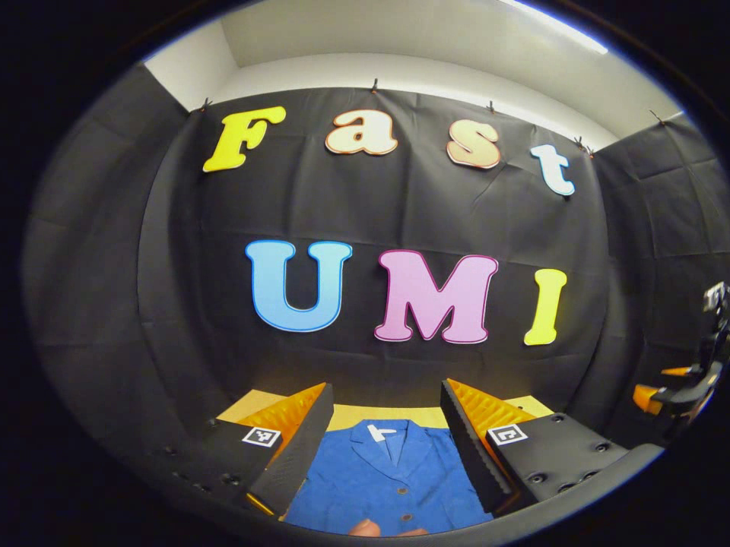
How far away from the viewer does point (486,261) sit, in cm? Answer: The camera is 65.6 centimetres from point (486,261).
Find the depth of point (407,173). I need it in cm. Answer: The camera is 64.8 centimetres from point (407,173).
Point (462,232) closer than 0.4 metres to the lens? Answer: No.
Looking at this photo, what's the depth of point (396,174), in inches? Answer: It's roughly 25.6 inches from the lens.
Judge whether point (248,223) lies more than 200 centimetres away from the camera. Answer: No.
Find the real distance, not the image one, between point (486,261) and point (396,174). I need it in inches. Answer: Roughly 15.5 inches.
